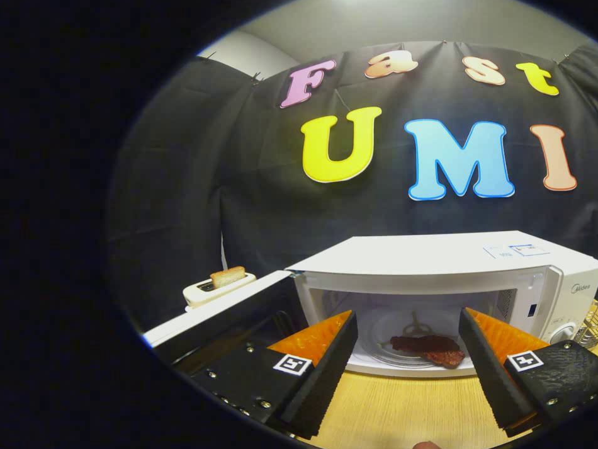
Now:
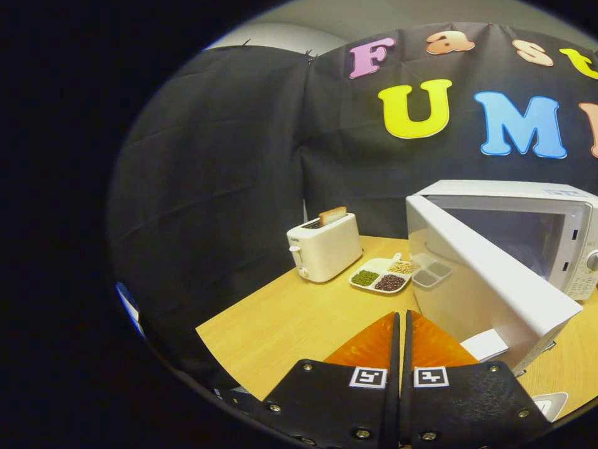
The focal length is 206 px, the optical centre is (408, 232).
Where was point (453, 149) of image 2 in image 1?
[377, 194]
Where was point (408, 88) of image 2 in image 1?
[333, 119]
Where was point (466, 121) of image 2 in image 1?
[394, 158]
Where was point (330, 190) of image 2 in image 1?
[244, 240]
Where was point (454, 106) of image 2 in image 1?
[380, 140]
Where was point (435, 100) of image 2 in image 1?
[359, 133]
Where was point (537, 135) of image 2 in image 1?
[478, 170]
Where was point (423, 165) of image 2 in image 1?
[342, 214]
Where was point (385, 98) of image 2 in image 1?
[307, 132]
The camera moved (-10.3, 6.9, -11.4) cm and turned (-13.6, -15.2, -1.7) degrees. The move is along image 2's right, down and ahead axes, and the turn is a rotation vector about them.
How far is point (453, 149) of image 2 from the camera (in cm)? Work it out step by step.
Same point in image 1: (377, 194)
Lens distortion: too large to triangulate
Estimated depth: about 69.9 cm
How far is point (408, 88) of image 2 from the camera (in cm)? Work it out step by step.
Same point in image 1: (333, 119)
Lens distortion: too large to triangulate
Estimated depth: about 65.3 cm
